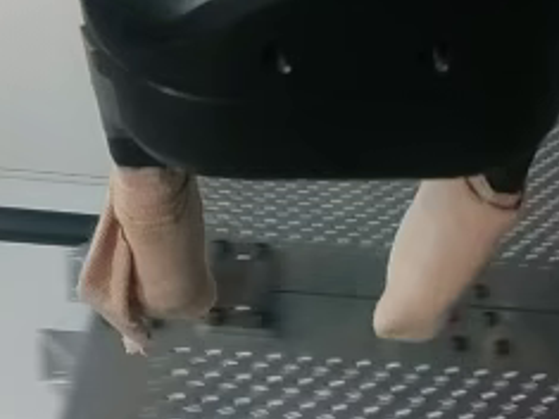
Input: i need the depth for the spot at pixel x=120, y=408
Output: 16 inches
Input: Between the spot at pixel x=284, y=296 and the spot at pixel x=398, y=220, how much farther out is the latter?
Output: 4 inches
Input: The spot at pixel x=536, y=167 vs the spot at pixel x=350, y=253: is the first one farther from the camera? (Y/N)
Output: Y
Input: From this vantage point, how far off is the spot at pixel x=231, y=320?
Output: 19 inches
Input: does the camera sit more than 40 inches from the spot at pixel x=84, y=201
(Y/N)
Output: Y
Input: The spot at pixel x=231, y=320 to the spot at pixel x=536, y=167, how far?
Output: 16 inches
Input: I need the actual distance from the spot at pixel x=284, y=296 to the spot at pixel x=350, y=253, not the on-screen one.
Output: 3 inches
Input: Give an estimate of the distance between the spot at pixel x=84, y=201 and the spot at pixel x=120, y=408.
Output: 55 inches
